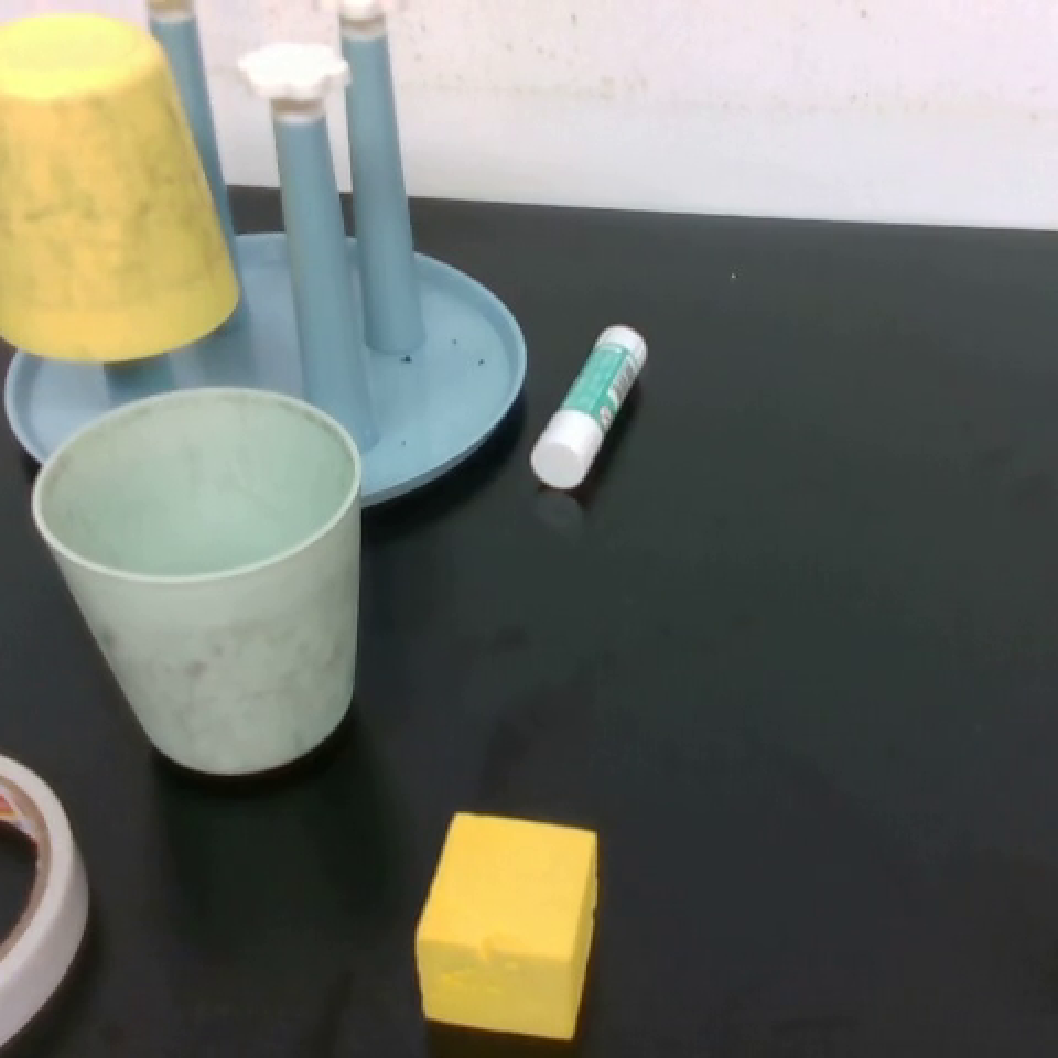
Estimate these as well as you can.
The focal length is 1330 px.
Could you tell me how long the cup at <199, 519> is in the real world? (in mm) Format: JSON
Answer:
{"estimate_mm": 99}
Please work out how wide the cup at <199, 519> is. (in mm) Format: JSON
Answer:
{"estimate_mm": 68}
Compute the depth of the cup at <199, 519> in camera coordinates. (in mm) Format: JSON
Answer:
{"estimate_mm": 353}
